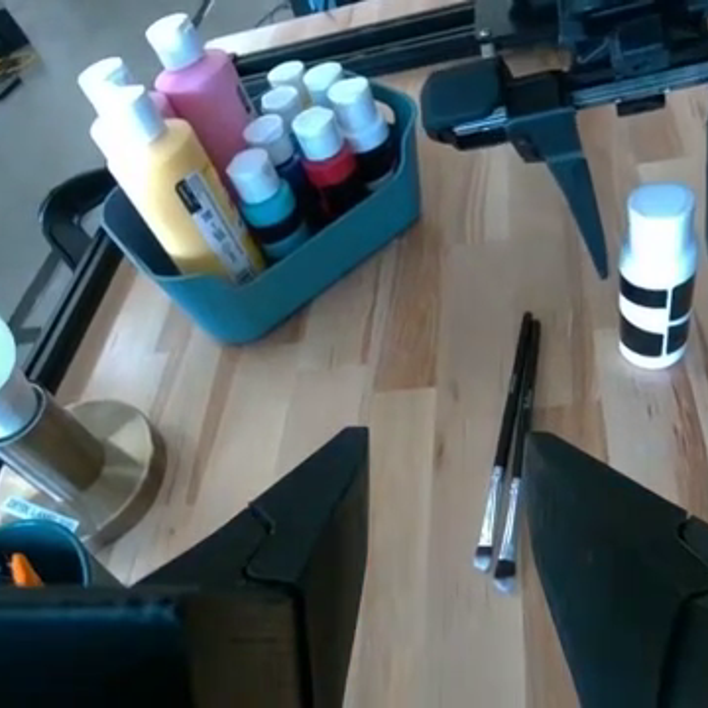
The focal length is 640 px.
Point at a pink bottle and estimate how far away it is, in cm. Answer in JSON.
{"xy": [197, 81], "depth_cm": 37.6}
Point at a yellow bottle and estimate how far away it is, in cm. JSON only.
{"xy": [162, 168], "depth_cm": 33.5}
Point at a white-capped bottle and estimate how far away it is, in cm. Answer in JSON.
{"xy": [659, 246], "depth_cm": 27.3}
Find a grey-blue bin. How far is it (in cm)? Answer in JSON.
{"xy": [236, 313], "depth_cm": 39.5}
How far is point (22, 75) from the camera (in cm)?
354.4
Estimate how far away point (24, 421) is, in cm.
31.2
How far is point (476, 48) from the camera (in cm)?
58.9
